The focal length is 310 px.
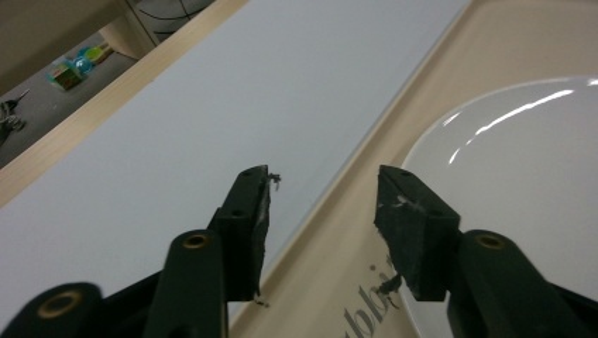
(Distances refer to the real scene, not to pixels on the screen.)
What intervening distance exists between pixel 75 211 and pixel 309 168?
18.1 centimetres

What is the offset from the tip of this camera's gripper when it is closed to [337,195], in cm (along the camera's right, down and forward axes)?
(1.4, 0.8, 7.1)

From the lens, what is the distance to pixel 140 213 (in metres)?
0.216

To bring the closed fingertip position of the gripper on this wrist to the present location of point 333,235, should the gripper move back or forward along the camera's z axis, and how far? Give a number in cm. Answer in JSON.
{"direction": "forward", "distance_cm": 6.1}

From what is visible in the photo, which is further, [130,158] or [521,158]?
[130,158]

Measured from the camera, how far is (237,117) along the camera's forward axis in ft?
0.823

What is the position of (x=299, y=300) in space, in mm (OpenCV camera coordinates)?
(0, 68, 158)

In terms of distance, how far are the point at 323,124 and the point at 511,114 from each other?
0.122 meters

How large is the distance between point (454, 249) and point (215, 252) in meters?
0.055

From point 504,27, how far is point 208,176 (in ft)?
0.852

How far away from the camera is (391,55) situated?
25.5 centimetres

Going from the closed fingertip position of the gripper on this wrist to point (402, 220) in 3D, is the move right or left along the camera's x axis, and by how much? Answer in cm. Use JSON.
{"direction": "right", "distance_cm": 1.9}

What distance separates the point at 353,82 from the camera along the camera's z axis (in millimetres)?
247

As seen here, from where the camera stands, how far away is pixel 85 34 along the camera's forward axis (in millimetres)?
1188

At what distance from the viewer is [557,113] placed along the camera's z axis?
7.38 inches

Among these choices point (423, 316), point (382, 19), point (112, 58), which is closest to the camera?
point (423, 316)

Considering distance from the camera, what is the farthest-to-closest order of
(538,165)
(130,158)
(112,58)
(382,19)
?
1. (112,58)
2. (382,19)
3. (130,158)
4. (538,165)

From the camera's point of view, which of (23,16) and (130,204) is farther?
(23,16)

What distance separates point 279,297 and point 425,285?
4.00 inches

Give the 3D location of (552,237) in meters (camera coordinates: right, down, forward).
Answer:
(0.125, 0.034, 0.150)

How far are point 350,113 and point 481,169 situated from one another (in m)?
0.095

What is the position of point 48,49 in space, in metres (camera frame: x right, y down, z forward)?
(-0.916, -0.438, 1.111)

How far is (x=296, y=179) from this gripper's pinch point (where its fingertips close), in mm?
91

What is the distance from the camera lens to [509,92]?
0.204 m

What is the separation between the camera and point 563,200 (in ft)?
0.518

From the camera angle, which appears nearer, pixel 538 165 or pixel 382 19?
pixel 538 165

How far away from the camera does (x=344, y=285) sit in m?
0.158
